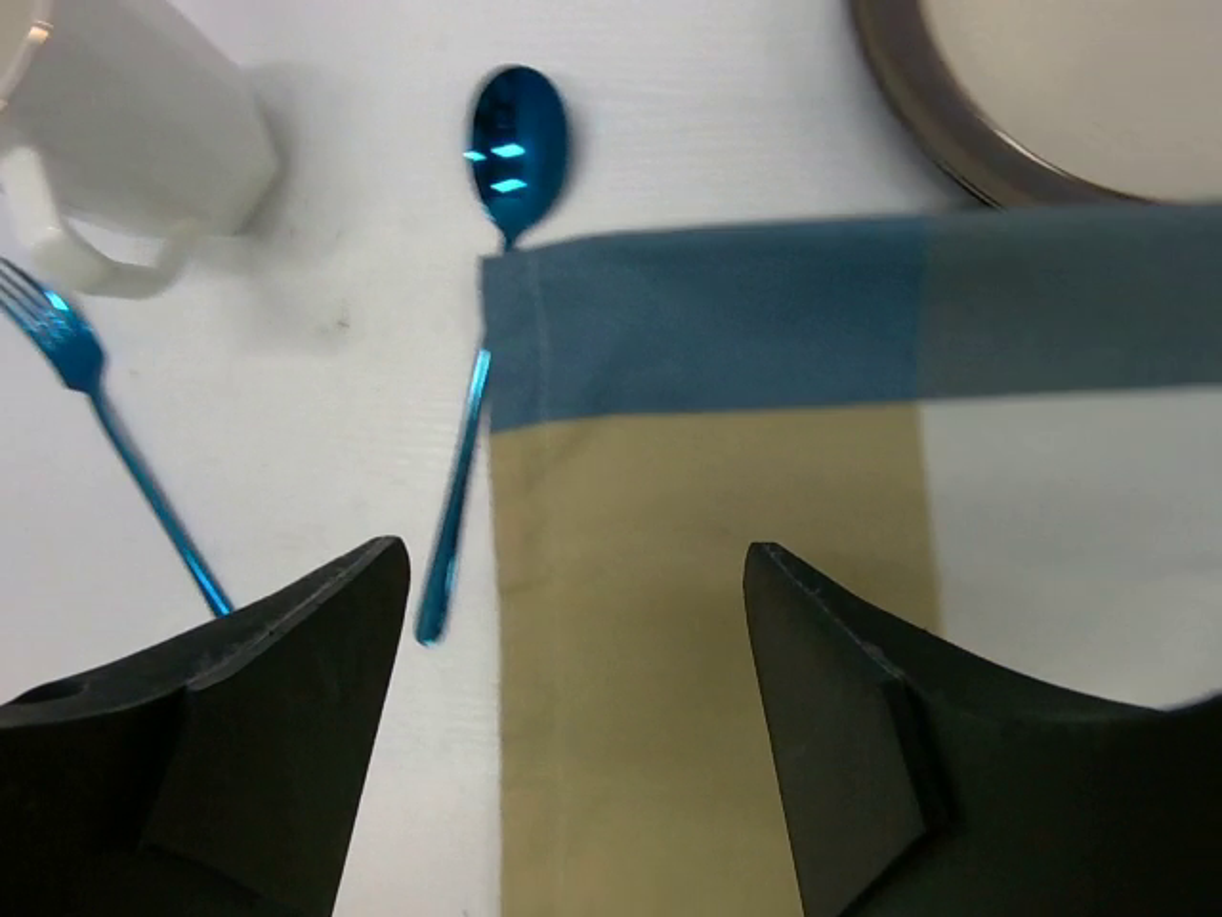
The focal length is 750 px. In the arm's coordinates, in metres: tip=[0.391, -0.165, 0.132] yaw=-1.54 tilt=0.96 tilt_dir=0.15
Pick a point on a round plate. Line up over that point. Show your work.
Round plate: at (1104, 94)
Where the gripper would land: (640, 541)
Offset right in the image: about 0.152 m
Offset up in the image: about 0.145 m
Image right, in the arm's axes = (cos(yaw), sin(yaw)) = (cos(-1.54), sin(-1.54)) = (0.031, -1.000)
Image up, in the arm's axes = (-sin(yaw), cos(yaw)) = (1.000, 0.031)
Move = offset right * image right + offset up * image up = 0.152 * (0.031, -1.000) + 0.145 * (1.000, 0.031) = (0.150, -0.148) m
Goal = tip + move = (0.391, -0.165) + (0.150, -0.148) = (0.541, -0.313) m
Length of the move = sqrt(0.150^2 + (-0.148)^2) = 0.211 m
Lined up already (within 0.02 m)? 0.211 >= 0.02, so no
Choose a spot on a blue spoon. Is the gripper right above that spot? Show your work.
Blue spoon: at (516, 153)
Where the gripper would land: (640, 541)
Offset right in the image: about -0.042 m
Offset up in the image: about 0.133 m
Image right, in the arm's axes = (cos(yaw), sin(yaw)) = (cos(-1.54), sin(-1.54)) = (0.031, -1.000)
Image up, in the arm's axes = (-sin(yaw), cos(yaw)) = (1.000, 0.031)
Move = offset right * image right + offset up * image up = -0.042 * (0.031, -1.000) + 0.133 * (1.000, 0.031) = (0.132, 0.046) m
Goal = tip + move = (0.391, -0.165) + (0.132, 0.046) = (0.523, -0.119) m
Length of the move = sqrt(0.132^2 + 0.046^2) = 0.140 m
Lined up (within 0.02 m)? 0.140 >= 0.02, so no
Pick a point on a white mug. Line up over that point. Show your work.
White mug: at (134, 128)
Where the gripper would land: (640, 541)
Offset right in the image: about -0.141 m
Offset up in the image: about 0.120 m
Image right, in the arm's axes = (cos(yaw), sin(yaw)) = (cos(-1.54), sin(-1.54)) = (0.031, -1.000)
Image up, in the arm's axes = (-sin(yaw), cos(yaw)) = (1.000, 0.031)
Move = offset right * image right + offset up * image up = -0.141 * (0.031, -1.000) + 0.120 * (1.000, 0.031) = (0.116, 0.145) m
Goal = tip + move = (0.391, -0.165) + (0.116, 0.145) = (0.507, -0.020) m
Length of the move = sqrt(0.116^2 + 0.145^2) = 0.186 m
Lined up already (within 0.02 m)? 0.186 >= 0.02, so no
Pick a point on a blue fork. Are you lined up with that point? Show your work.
Blue fork: at (62, 333)
Where the gripper would land: (640, 541)
Offset right in the image: about -0.244 m
Offset up in the image: about 0.083 m
Image right, in the arm's axes = (cos(yaw), sin(yaw)) = (cos(-1.54), sin(-1.54)) = (0.031, -1.000)
Image up, in the arm's axes = (-sin(yaw), cos(yaw)) = (1.000, 0.031)
Move = offset right * image right + offset up * image up = -0.244 * (0.031, -1.000) + 0.083 * (1.000, 0.031) = (0.075, 0.247) m
Goal = tip + move = (0.391, -0.165) + (0.075, 0.247) = (0.466, 0.082) m
Length of the move = sqrt(0.075^2 + 0.247^2) = 0.258 m
Lined up (within 0.02 m)? 0.258 >= 0.02, so no
